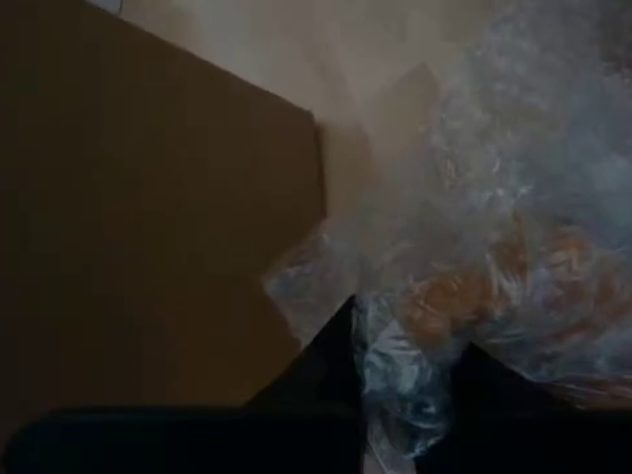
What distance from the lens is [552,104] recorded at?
166 millimetres

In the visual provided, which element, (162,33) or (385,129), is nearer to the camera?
(385,129)

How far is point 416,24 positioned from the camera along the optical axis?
0.212m

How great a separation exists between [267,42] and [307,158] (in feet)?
0.313

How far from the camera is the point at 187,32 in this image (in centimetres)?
31.2

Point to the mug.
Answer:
[506,282]

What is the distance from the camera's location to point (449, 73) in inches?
7.91

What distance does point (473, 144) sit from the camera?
7.12 inches

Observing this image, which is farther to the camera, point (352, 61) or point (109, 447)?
point (352, 61)

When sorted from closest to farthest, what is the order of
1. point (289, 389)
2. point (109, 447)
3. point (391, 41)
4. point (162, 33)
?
point (109, 447)
point (289, 389)
point (391, 41)
point (162, 33)

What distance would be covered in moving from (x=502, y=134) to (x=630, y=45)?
5.4 cm

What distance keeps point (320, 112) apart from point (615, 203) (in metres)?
0.154

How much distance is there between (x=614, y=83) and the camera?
156mm

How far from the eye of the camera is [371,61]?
22.5 cm

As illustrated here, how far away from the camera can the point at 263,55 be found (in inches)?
10.57

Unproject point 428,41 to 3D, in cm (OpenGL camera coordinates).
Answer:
(5.6, 9.7, -20.8)

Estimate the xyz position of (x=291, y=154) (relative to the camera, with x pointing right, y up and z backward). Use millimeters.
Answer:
(-12, 40, -210)
